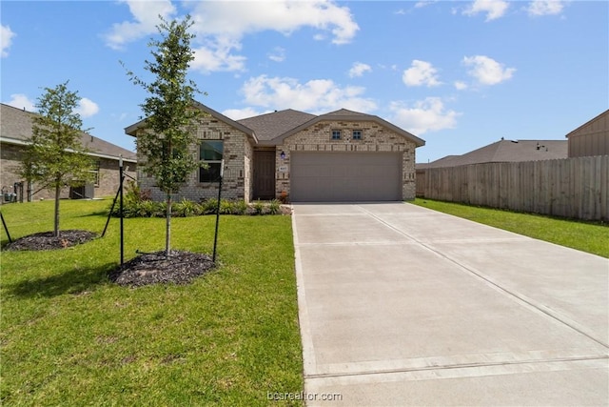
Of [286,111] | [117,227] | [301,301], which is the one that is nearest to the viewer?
[301,301]

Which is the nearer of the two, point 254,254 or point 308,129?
point 254,254

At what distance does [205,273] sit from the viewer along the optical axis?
17.0 feet

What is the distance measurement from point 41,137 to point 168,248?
4426mm

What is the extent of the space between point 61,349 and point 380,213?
10648 mm

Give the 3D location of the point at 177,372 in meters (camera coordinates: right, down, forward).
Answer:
(-1.04, 1.38, 2.68)

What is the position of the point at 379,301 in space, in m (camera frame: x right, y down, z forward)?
(0.96, 1.27, 4.21)

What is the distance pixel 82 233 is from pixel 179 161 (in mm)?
4609

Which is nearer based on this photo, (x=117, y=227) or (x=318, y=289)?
(x=318, y=289)

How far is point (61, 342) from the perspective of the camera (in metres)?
3.14

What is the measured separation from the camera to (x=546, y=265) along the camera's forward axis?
5664mm

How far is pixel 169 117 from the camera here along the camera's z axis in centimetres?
530

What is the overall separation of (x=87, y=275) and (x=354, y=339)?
4317mm

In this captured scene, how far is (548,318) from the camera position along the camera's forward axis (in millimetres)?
3697

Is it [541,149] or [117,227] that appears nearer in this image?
[117,227]

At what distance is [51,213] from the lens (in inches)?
487

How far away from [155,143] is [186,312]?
3.00 metres

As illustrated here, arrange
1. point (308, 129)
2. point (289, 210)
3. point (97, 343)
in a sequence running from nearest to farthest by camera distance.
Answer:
point (97, 343) < point (289, 210) < point (308, 129)

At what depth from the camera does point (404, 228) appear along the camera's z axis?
9234 millimetres

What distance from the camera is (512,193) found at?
13.6 m

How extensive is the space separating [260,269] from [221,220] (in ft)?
16.9

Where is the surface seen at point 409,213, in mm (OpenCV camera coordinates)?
(3961, 358, 12297)

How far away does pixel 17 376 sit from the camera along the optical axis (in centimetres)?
265
